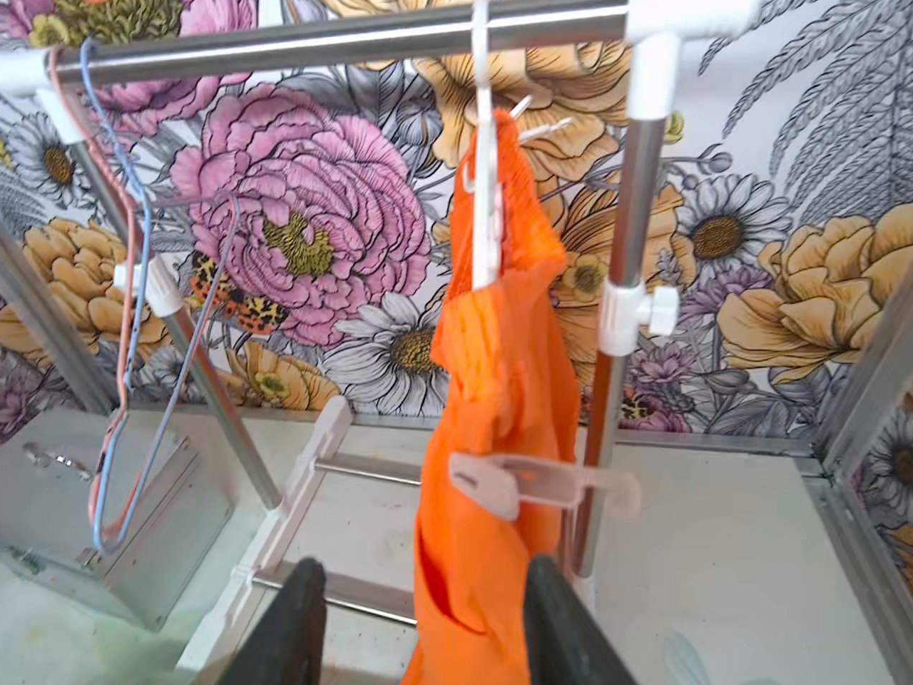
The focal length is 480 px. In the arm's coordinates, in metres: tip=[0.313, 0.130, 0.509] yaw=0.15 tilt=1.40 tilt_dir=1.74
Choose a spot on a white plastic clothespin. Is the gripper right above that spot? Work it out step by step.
White plastic clothespin: at (500, 480)
Going straight down, the gripper lands: below the picture
Gap right in the picture ≈ 0.020 m
Gap up in the picture ≈ 0.053 m
Picture right, in the arm's axes = (cos(yaw), sin(yaw)) = (cos(0.15), sin(0.15)) = (0.989, 0.149)
Picture up, in the arm's axes = (-sin(yaw), cos(yaw)) = (-0.149, 0.989)
Move = gap right · picture right + gap up · picture up = 0.020 · (0.989, 0.149) + 0.053 · (-0.149, 0.989) = (0.012, 0.055) m
Target = tip + move = (0.313, 0.130) + (0.012, 0.055) = (0.325, 0.185) m
Distance to move = √(0.012² + 0.055²) = 0.056 m
Lined up (within 0.02 m)? 0.056 ≥ 0.02, so no
